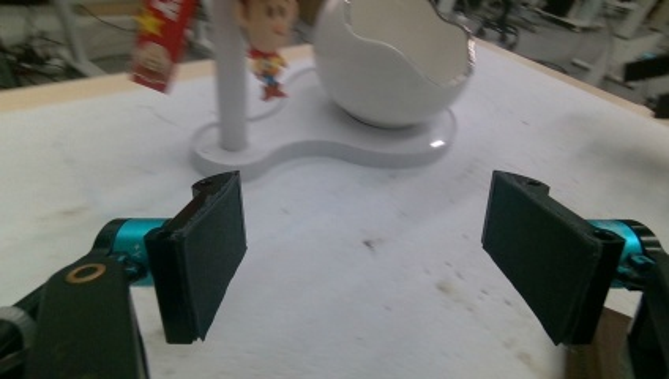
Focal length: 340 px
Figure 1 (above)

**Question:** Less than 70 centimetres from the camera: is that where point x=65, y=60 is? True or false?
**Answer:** false

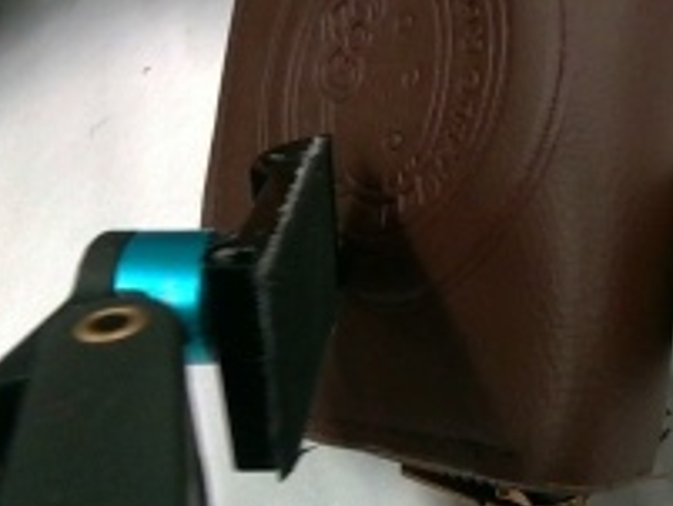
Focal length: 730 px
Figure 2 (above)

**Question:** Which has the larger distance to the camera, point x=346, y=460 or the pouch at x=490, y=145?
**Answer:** Looks like point x=346, y=460.

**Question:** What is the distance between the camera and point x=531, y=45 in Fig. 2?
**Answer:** Estimated at 7.5 centimetres.

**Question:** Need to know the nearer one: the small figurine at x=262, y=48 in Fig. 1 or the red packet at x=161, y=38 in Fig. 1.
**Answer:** The red packet, it seems.

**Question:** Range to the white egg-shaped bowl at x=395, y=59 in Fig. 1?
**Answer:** Around 23.5 centimetres.

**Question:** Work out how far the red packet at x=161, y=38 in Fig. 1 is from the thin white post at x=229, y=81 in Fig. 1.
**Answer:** Approximately 5.9 centimetres.

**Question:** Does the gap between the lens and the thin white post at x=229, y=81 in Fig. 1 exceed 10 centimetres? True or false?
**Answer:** true

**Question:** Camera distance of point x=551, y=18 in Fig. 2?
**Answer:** It's 7.4 centimetres away.

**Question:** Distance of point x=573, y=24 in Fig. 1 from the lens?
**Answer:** Looks like 395.8 centimetres.

